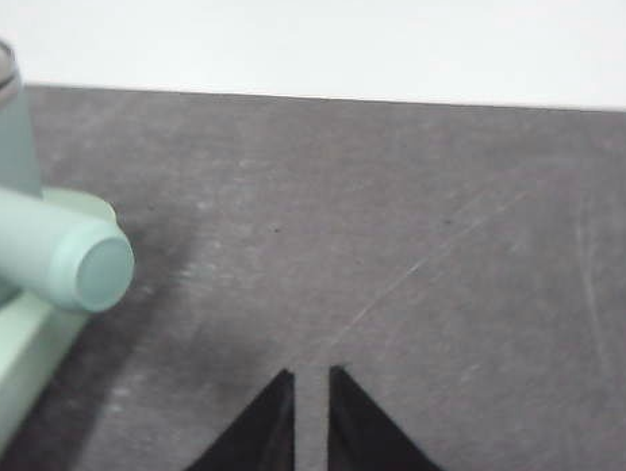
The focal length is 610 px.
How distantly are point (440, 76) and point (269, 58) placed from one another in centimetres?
19.8

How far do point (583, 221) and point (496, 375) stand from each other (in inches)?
7.98

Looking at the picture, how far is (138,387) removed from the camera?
305mm

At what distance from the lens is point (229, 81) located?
0.728 metres

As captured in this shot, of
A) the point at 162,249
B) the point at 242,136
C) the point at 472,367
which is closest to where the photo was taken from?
the point at 472,367

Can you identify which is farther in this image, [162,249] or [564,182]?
[564,182]

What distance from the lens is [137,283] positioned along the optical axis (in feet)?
1.261

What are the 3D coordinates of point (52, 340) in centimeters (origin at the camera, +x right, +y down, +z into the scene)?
(-11.5, 4.6, 26.9)

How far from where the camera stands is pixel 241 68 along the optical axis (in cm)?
71.9

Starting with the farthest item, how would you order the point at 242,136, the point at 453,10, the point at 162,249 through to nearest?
the point at 453,10, the point at 242,136, the point at 162,249

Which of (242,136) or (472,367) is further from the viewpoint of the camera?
(242,136)

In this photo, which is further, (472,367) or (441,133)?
(441,133)

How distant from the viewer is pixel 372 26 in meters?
0.684

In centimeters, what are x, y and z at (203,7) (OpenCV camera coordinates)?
(-12.3, -25.6, 68.8)

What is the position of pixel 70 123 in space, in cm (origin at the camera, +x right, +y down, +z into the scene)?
(-25.0, -11.5, 63.2)

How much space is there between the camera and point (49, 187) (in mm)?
503

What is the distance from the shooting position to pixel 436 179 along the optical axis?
0.530m

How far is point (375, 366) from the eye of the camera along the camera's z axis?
322mm

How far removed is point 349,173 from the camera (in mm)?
536

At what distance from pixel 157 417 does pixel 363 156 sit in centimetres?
35.0

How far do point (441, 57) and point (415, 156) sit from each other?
0.599 feet

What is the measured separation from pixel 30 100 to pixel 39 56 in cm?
7.5

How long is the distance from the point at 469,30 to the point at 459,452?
52.8cm
